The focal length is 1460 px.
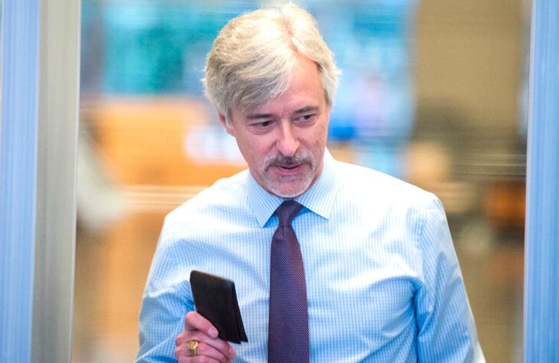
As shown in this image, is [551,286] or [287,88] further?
[551,286]

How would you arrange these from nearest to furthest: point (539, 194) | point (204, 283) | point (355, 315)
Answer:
point (204, 283)
point (355, 315)
point (539, 194)

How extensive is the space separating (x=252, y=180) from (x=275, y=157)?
35 centimetres

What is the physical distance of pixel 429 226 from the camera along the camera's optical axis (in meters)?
3.67

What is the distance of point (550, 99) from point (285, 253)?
118 centimetres

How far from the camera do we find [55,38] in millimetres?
4689

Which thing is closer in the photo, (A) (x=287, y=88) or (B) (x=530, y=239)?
(A) (x=287, y=88)

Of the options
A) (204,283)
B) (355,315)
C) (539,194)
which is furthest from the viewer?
(539,194)

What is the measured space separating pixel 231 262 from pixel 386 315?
1.47 ft

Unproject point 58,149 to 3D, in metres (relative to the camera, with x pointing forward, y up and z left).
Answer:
(4.75, 0.10, 0.72)

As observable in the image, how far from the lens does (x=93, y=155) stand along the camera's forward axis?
15.7 feet

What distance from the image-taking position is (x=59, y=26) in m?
4.69

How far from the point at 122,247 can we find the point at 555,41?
1.54 metres

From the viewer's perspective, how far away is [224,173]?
4.80 metres

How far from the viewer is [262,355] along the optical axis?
12.0 feet

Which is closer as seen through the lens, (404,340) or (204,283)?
(204,283)

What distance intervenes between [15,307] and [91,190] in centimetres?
47

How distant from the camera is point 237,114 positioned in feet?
12.2

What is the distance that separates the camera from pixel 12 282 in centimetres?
465

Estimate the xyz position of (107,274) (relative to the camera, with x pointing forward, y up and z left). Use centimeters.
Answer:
(481, -31, 57)

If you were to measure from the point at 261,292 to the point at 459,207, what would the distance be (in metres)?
1.16

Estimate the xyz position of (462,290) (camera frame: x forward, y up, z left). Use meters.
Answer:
(3.69, -0.28, -0.46)

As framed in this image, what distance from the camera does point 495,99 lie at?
4615mm
